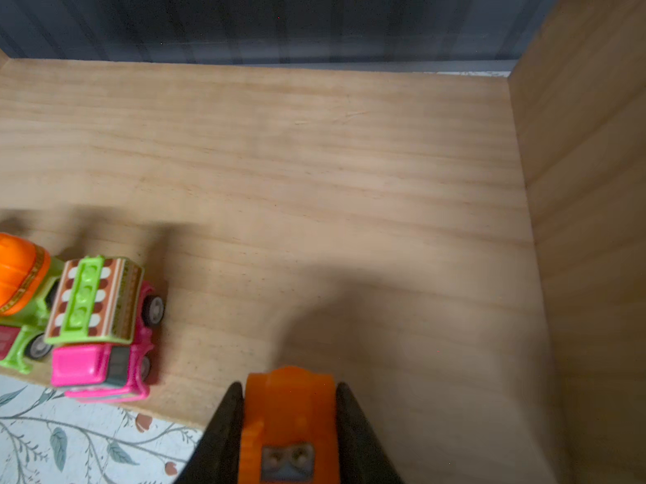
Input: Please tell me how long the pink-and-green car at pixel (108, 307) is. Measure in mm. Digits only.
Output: 53
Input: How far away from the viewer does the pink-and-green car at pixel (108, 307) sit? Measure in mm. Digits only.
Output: 101
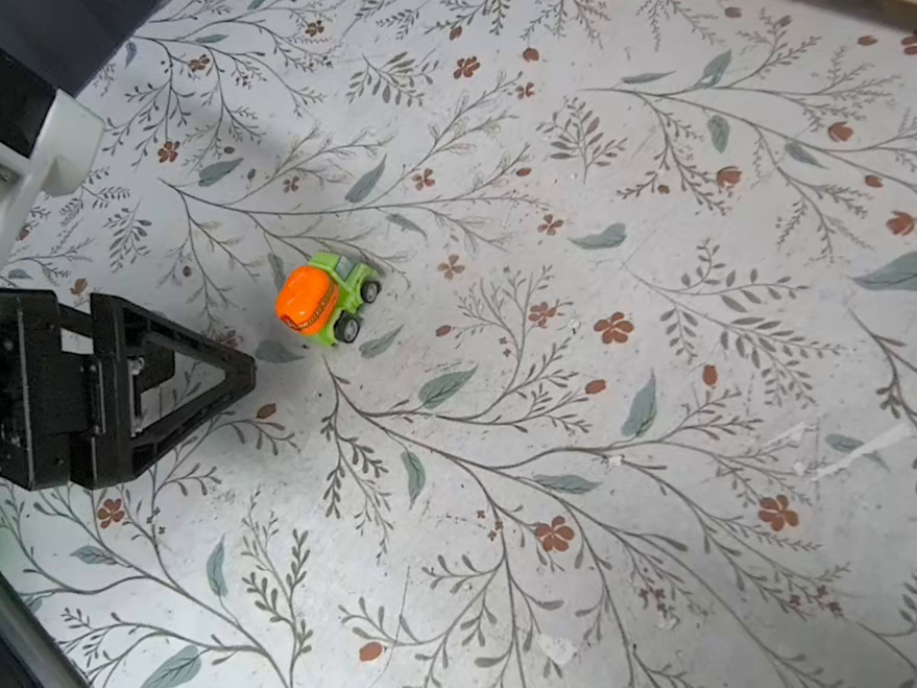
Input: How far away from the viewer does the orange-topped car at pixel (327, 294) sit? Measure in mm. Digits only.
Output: 345
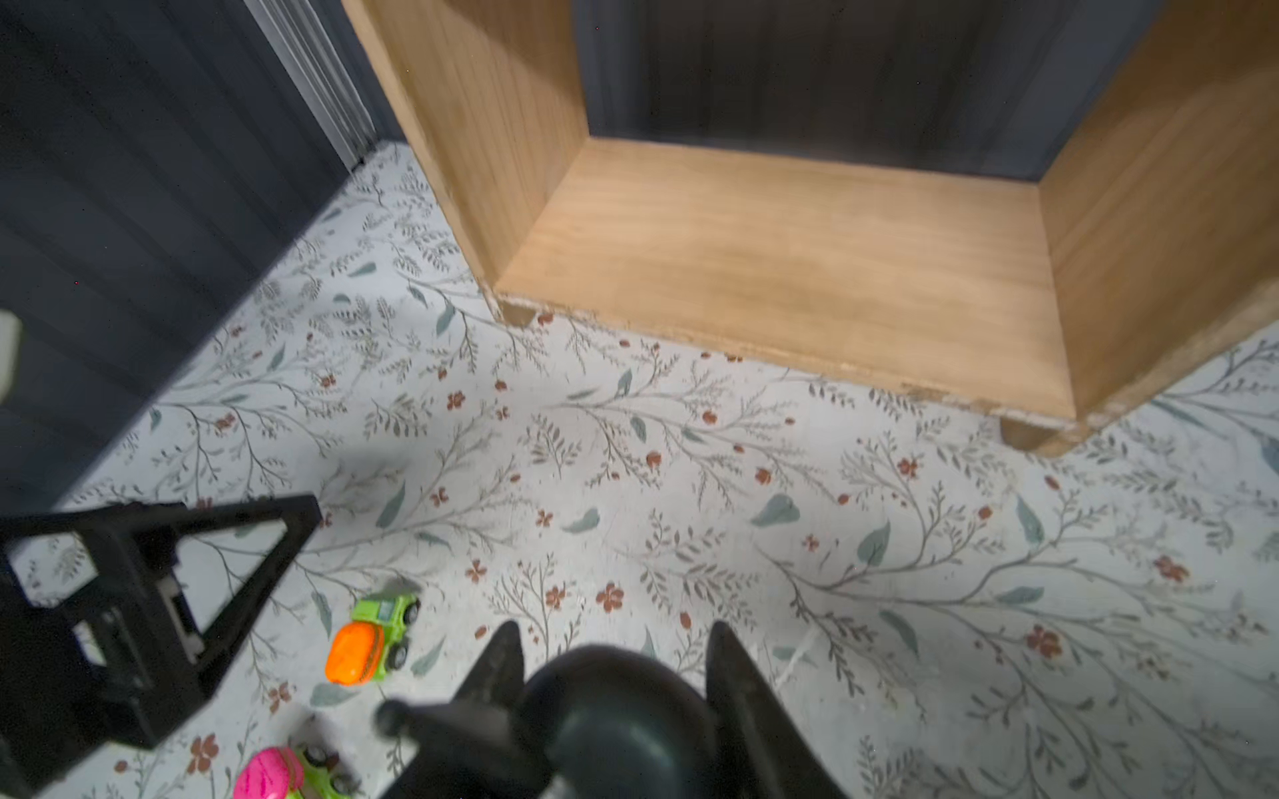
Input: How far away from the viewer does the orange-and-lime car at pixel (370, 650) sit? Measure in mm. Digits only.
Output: 257
